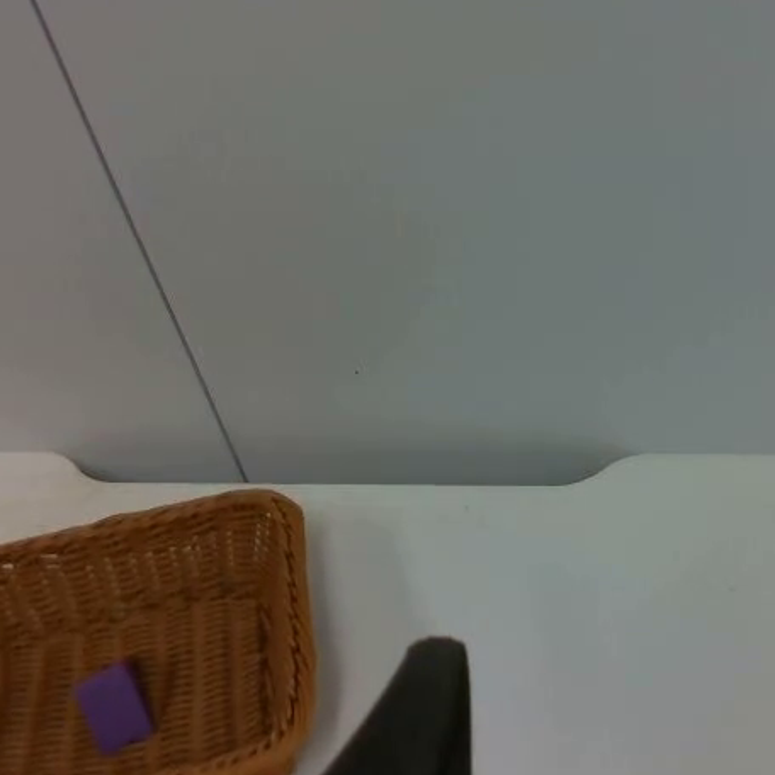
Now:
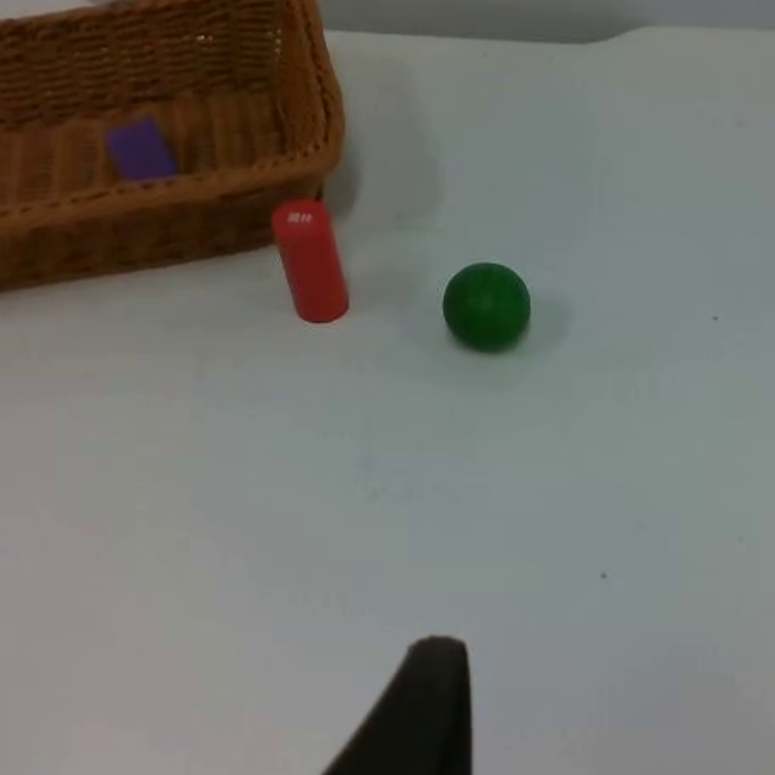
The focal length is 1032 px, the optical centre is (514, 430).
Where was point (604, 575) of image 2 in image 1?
out of view
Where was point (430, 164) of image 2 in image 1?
hidden
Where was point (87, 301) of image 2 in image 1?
out of view
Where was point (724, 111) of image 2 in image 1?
[717, 571]
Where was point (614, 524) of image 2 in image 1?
out of view
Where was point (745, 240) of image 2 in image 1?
[754, 765]
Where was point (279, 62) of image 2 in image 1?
[260, 564]
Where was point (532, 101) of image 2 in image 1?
[520, 568]
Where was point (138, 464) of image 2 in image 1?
out of view
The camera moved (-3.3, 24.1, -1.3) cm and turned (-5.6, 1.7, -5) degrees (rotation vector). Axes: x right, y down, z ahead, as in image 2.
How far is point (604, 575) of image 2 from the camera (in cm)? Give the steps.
Match in image 1: out of view, so can't triangulate
Depth: about 44.5 cm
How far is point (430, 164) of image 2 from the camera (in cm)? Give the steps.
Match in image 1: hidden, so can't triangulate
Depth: about 64.7 cm
